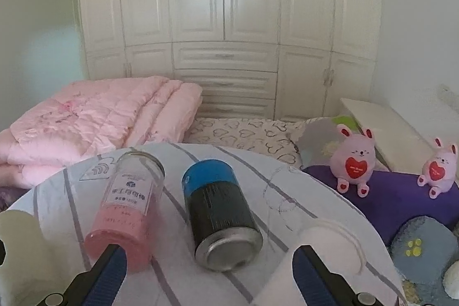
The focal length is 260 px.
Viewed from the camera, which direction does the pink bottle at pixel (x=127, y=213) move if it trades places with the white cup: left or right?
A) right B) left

A

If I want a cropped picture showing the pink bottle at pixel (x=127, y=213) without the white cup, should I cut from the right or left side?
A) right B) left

A

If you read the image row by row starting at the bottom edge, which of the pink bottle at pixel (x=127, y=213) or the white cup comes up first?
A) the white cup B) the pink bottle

A

